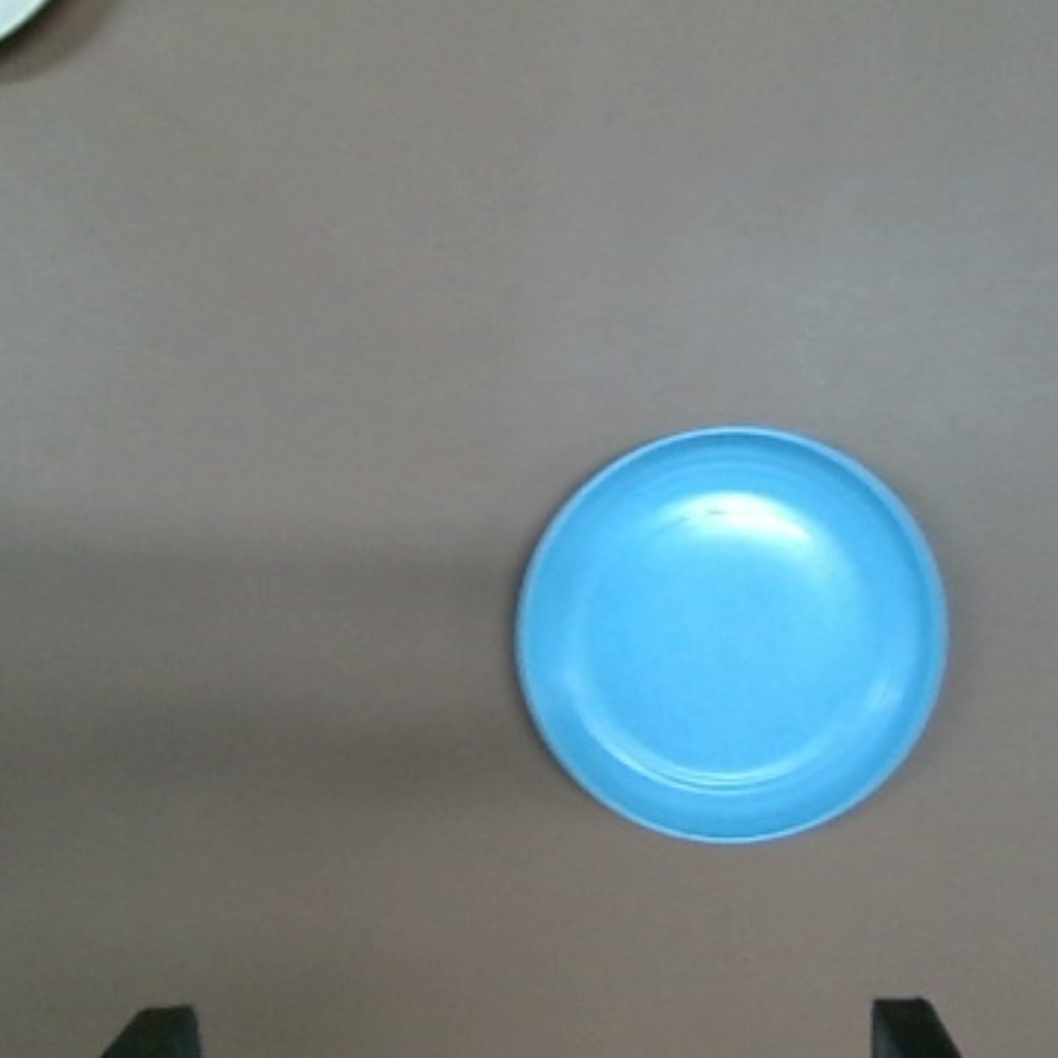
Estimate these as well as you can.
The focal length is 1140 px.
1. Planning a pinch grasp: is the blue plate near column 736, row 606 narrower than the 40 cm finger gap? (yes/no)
yes
